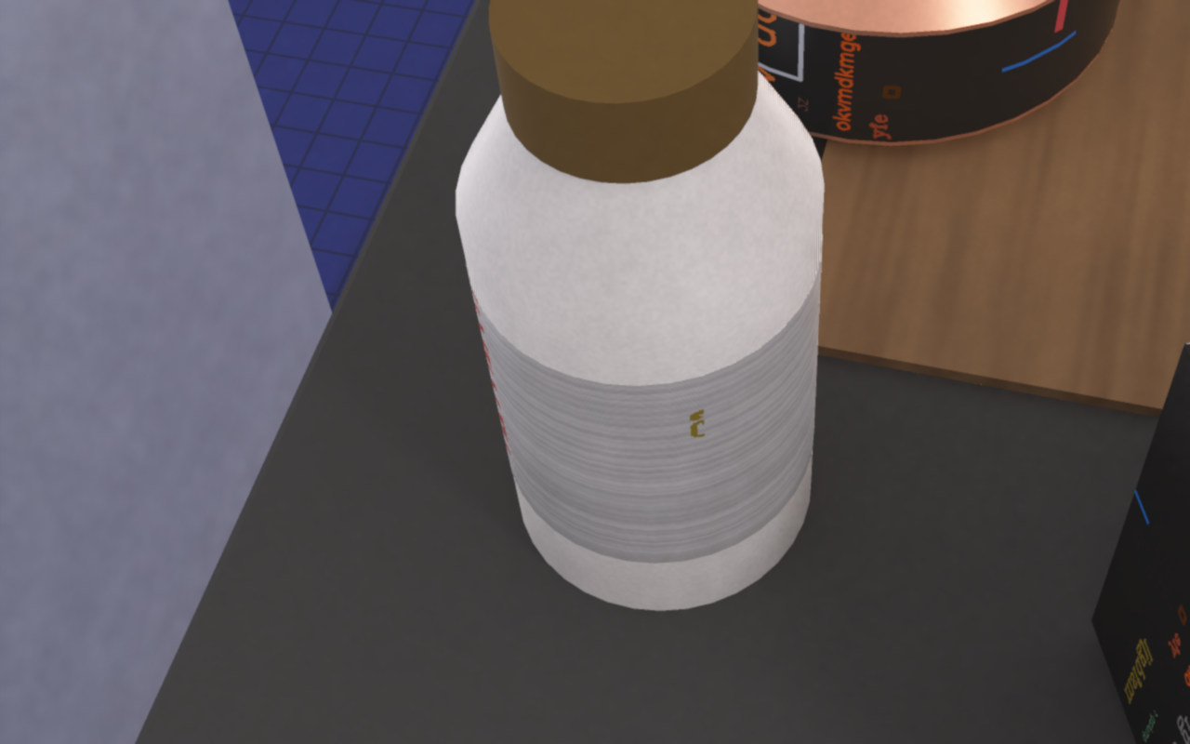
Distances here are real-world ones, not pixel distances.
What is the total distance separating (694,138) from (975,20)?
0.107m

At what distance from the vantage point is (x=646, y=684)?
0.852 feet

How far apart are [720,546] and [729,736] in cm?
2.7

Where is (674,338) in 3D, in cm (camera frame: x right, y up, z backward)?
(0.9, 0.4, -21.0)

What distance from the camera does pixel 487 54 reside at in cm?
33.6

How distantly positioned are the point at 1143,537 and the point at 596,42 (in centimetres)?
9.6

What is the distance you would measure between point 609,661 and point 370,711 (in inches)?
1.42

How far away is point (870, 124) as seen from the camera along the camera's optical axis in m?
0.303

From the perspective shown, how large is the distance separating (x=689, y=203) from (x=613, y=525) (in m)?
0.062

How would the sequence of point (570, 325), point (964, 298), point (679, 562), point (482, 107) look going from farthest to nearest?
point (482, 107)
point (964, 298)
point (679, 562)
point (570, 325)

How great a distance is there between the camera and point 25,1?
0.802 metres

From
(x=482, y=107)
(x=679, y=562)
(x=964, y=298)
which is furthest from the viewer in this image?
(x=482, y=107)

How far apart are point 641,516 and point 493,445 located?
0.049 m

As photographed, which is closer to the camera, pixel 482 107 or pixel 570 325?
pixel 570 325

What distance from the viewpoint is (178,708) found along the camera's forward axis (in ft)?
0.864

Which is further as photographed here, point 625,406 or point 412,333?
point 412,333

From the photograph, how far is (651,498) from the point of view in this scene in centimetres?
23.9

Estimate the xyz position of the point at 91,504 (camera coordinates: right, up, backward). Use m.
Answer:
(-0.271, -0.071, -0.951)

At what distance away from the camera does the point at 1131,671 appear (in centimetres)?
24.1

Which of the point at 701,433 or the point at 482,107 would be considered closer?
the point at 701,433

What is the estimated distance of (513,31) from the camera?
19.5 cm

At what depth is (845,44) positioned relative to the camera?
0.948ft

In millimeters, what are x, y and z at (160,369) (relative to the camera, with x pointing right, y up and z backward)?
(-246, 1, -999)
